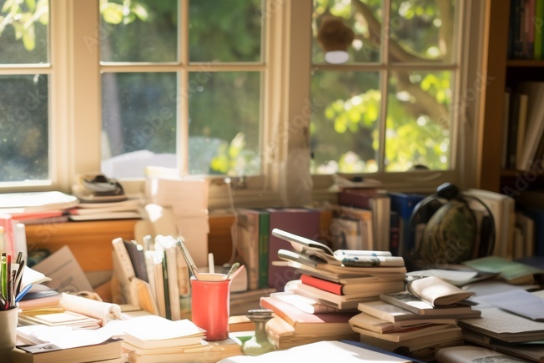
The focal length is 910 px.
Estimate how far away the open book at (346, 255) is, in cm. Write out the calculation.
Edges: (271, 234), (404, 262)
True size ≈ 33.7 cm
Size in pixels = sqrt((404 - 271)^2 + (262 - 234)^2) = 136 px
Distance from the camera = focal length * true size / size in pixels = 910 * 33.7 / 136 = 225.5 cm
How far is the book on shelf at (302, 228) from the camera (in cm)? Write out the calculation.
Edges: (278, 208), (280, 290)
True size ≈ 25.5 cm
Size in pixels = sqrt((280 - 278)^2 + (290 - 208)^2) = 82 px
Distance from the camera = focal length * true size / size in pixels = 910 * 25.5 / 82 = 283.0 cm
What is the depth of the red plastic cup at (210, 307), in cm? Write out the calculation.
Edges: (211, 273), (208, 340)
True size ≈ 16.3 cm
Size in pixels = sqrt((211 - 208)^2 + (340 - 273)^2) = 67 px
Distance from the camera = focal length * true size / size in pixels = 910 * 16.3 / 67 = 221.4 cm
